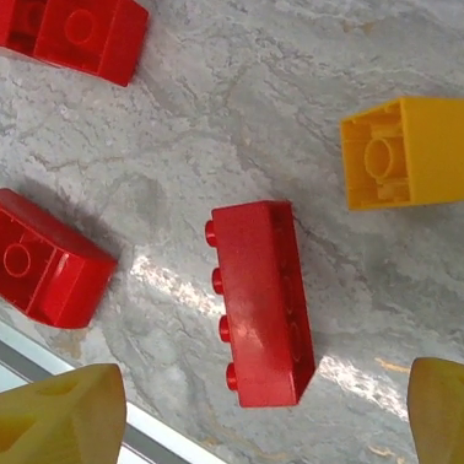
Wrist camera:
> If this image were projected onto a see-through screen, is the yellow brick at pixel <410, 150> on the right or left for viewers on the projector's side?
right
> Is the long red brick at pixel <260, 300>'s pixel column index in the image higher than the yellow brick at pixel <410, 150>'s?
no
